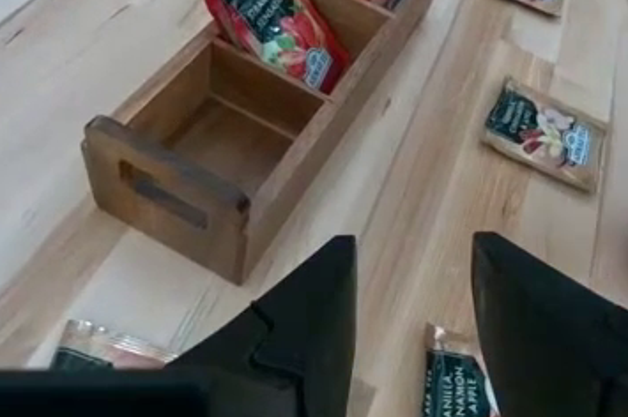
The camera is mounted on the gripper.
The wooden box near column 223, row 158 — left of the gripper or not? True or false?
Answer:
True.
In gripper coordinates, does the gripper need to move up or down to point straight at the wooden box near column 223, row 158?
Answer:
Down.
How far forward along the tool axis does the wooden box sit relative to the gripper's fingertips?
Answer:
176 millimeters.
